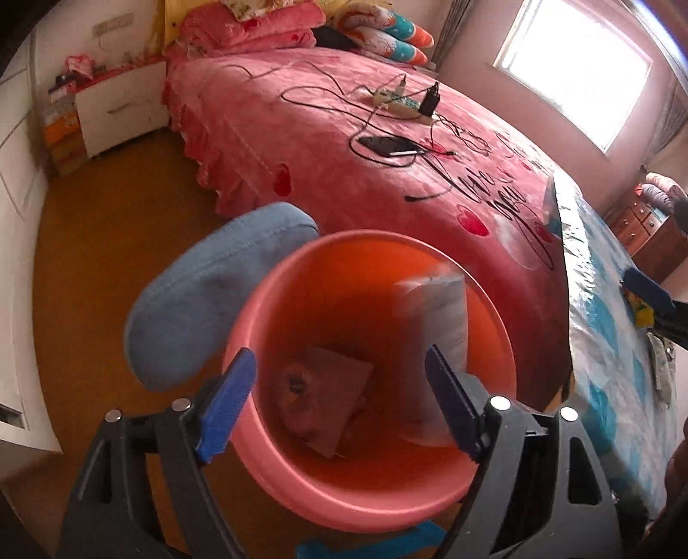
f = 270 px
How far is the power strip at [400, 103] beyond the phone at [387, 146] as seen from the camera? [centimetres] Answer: 15.9
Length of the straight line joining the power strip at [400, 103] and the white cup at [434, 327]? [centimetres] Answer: 62.6
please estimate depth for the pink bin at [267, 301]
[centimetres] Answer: 15.7
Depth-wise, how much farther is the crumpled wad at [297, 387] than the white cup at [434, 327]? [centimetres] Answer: 7.7
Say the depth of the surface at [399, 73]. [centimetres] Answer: 105.5
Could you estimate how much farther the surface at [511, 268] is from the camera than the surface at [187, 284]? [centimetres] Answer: 8.7
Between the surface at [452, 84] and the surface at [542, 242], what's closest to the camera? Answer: surface at [542, 242]
